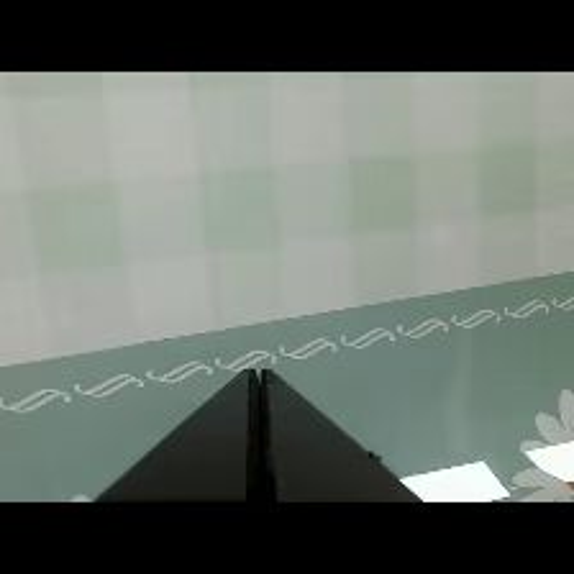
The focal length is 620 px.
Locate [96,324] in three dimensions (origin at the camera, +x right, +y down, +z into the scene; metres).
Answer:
(-0.082, 0.013, 0.295)

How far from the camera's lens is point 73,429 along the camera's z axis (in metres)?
0.30

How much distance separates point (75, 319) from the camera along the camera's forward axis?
0.29 m

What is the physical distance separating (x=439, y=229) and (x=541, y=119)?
3.49 inches

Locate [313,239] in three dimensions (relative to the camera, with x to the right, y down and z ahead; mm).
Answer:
(24, -30, 322)

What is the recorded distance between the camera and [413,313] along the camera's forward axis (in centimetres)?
34.7

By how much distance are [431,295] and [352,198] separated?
74mm

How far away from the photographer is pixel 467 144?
0.34 m

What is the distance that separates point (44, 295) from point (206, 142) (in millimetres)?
106

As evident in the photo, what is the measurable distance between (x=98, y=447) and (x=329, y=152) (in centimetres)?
18.9

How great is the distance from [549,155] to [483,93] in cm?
5.7

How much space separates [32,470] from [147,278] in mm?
108

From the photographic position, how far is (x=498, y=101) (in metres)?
0.34

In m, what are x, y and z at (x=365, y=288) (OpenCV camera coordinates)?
(0.053, -0.005, 0.335)

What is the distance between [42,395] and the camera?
29.3cm

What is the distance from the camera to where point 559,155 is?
1.178ft

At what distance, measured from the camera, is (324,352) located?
334 mm

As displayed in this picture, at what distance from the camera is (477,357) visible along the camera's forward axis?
1.196 ft
